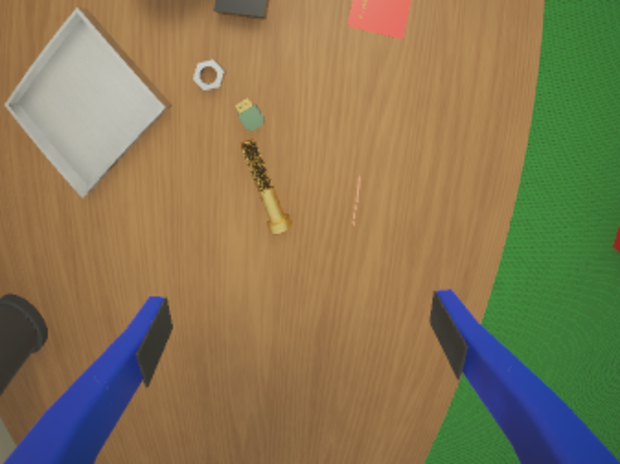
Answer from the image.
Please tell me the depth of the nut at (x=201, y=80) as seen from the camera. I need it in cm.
Roughly 34.6 centimeters
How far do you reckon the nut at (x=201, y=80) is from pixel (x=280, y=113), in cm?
Roughly 8.0 centimeters
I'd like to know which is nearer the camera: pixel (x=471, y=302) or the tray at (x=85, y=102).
The tray at (x=85, y=102)
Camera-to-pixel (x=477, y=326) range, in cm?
Roughly 12.3 centimeters
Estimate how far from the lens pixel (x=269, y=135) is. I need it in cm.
Roughly 38.0 centimeters
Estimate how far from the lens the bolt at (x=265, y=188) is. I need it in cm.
Roughly 38.2 centimeters
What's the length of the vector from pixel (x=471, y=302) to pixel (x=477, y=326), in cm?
Roughly 37.6 centimeters
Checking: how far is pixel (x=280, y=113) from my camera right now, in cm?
Roughly 37.1 centimeters
